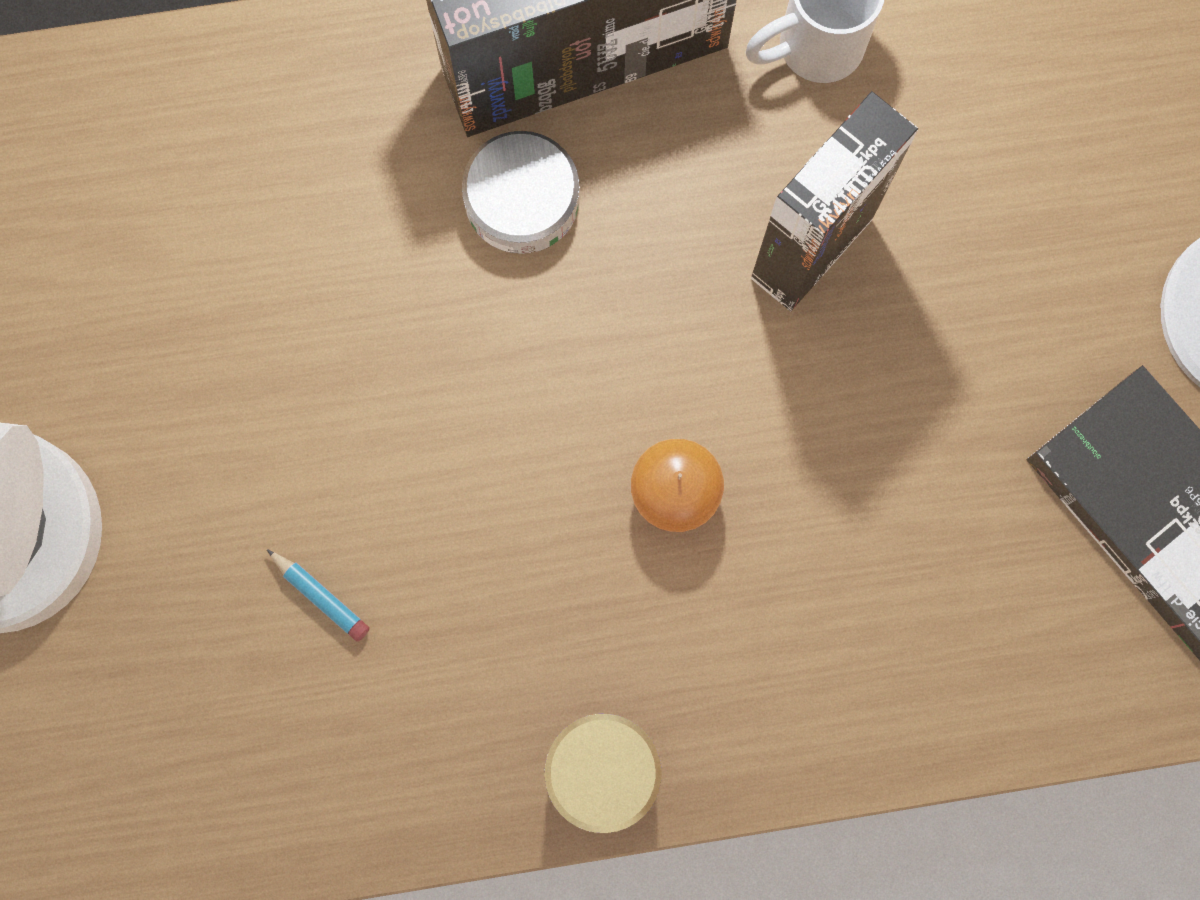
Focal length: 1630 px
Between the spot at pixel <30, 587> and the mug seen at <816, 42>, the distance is 26.4 in.
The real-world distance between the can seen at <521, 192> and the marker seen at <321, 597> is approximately 12.7 in.
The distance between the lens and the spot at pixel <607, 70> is 47.1 in.
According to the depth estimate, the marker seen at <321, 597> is 45.1 in from the camera.
